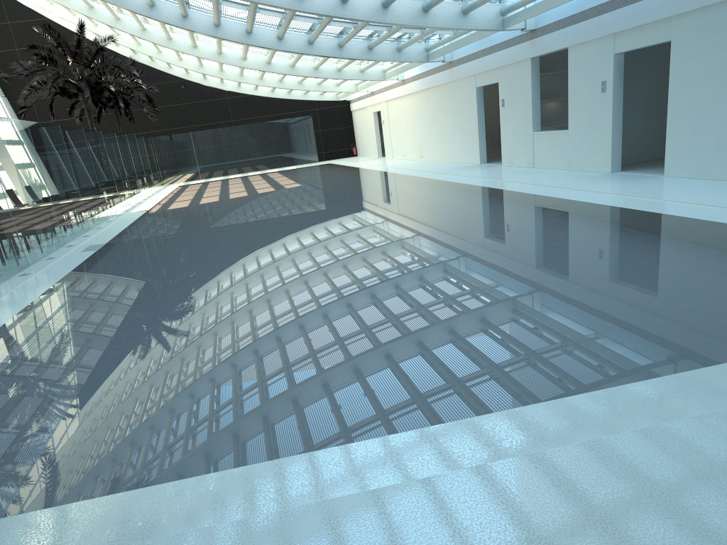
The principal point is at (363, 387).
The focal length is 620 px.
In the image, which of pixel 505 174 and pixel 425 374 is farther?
pixel 505 174

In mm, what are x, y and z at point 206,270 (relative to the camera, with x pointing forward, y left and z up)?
(9044, 2287, 1709)

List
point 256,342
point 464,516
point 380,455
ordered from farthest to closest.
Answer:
point 256,342 > point 380,455 > point 464,516

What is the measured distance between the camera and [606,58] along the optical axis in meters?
12.5

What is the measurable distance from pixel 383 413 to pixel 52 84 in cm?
2541

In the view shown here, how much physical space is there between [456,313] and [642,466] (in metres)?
2.90

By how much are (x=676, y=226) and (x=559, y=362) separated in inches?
185

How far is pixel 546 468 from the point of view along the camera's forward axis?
289 cm

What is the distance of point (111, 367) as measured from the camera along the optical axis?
17.5ft

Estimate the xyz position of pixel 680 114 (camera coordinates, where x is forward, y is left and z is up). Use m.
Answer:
(10.83, -5.55, 4.78)

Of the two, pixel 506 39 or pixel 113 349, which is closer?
pixel 113 349

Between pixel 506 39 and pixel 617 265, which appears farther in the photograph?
pixel 506 39

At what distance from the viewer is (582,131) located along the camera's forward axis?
13.9 meters

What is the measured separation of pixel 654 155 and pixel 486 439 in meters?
13.8

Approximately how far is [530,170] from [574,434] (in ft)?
47.2

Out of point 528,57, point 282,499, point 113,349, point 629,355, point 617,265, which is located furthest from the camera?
point 528,57

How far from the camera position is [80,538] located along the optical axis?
2896 mm

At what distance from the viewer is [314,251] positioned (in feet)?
30.6

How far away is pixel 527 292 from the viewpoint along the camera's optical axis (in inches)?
228

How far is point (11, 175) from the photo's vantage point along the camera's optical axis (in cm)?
1162

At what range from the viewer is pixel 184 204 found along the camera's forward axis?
70.0 ft

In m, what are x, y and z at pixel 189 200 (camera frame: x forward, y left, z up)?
(22.93, 6.46, 6.94)

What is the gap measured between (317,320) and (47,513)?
10.5ft
